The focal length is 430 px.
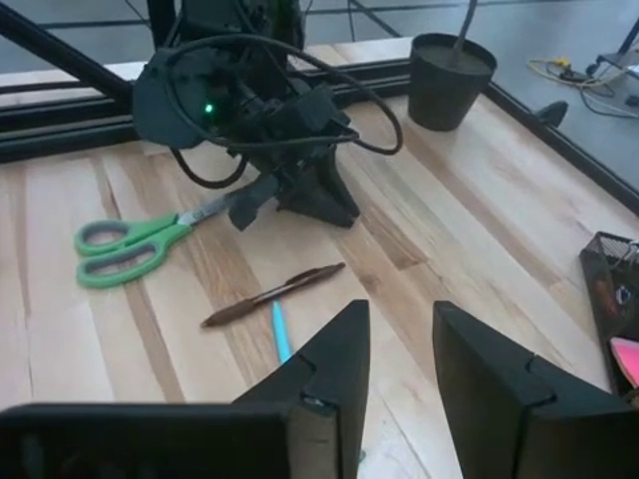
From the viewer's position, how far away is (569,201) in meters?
0.540

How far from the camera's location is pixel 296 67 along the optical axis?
66.1cm

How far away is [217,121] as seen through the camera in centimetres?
38.8

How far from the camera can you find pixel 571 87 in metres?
2.767

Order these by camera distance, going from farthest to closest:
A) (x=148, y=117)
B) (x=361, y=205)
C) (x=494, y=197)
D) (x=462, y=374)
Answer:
1. (x=494, y=197)
2. (x=361, y=205)
3. (x=148, y=117)
4. (x=462, y=374)

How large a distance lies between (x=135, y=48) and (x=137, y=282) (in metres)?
2.582

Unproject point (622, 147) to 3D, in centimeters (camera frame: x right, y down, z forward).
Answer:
(172.2, -52.8, 229.0)

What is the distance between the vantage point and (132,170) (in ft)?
1.613

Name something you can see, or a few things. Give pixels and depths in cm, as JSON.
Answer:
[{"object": "scissors", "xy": [145, 242], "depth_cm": 41.4}, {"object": "teal pen", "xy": [281, 330], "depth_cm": 36.9}]

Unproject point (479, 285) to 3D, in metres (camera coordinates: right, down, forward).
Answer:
(0.165, 0.047, 0.429)

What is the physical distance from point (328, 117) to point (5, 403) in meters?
0.336

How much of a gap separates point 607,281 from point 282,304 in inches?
13.10

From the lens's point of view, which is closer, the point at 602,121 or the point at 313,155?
the point at 313,155

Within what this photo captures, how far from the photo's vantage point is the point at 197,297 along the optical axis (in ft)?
1.283

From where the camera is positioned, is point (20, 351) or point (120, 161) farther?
point (120, 161)

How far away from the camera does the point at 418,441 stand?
1.055 ft

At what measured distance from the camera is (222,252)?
428 millimetres

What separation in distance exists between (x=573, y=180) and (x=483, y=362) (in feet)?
2.002
